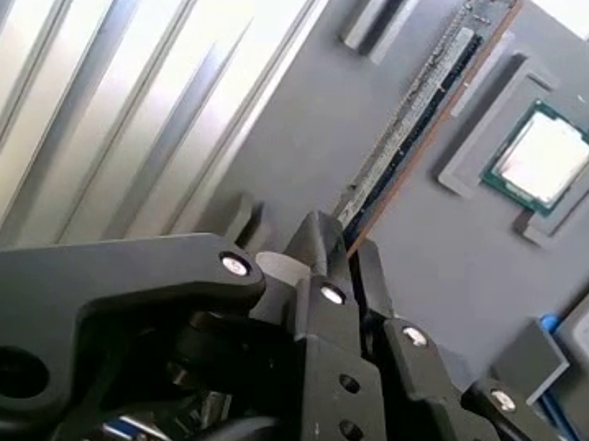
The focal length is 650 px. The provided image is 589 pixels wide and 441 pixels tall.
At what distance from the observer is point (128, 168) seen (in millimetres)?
281

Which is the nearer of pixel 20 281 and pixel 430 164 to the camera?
pixel 20 281

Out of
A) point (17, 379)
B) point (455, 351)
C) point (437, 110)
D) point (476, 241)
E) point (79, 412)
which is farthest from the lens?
point (455, 351)

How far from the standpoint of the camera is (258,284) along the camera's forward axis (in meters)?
0.111

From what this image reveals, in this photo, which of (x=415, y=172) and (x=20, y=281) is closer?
(x=20, y=281)

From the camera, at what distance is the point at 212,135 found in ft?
0.906

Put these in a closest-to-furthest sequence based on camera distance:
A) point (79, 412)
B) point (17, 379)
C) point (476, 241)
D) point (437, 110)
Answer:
point (17, 379)
point (79, 412)
point (437, 110)
point (476, 241)

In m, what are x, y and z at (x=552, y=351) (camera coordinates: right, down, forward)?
(0.115, 0.058, 0.282)

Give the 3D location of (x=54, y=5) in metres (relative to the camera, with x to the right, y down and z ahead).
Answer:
(-0.091, -0.082, 0.256)

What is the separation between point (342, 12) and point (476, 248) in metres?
0.118

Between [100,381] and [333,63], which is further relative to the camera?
[333,63]

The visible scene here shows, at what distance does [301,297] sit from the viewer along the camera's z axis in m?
0.115

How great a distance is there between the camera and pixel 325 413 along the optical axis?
8.1 centimetres

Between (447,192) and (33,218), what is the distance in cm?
18.2

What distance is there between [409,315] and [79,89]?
6.93 inches

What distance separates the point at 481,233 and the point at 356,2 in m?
0.113

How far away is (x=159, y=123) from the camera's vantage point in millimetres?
274

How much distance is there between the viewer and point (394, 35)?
25.5 cm

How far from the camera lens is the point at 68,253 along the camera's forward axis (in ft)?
0.291

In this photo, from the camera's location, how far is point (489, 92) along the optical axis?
26.1 cm

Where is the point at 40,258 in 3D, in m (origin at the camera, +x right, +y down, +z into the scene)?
(-0.033, 0.005, 0.085)

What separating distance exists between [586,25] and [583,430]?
164 mm
